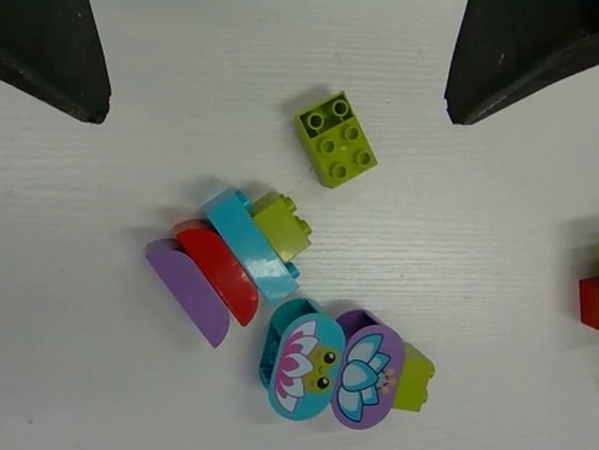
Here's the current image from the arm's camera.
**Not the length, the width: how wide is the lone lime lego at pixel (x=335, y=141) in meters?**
0.034

